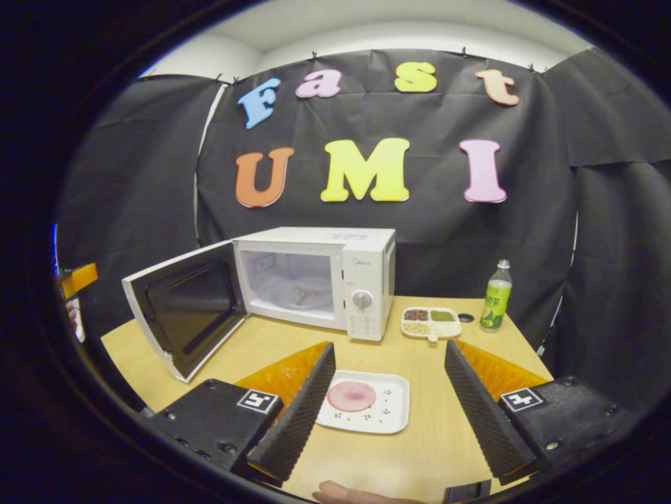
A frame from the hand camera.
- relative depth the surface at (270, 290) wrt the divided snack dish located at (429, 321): 5.7 inches.
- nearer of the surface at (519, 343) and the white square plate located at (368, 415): The white square plate located at (368, 415).
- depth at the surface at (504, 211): 25.4 inches.
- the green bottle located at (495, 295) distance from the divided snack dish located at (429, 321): 8.0 inches.
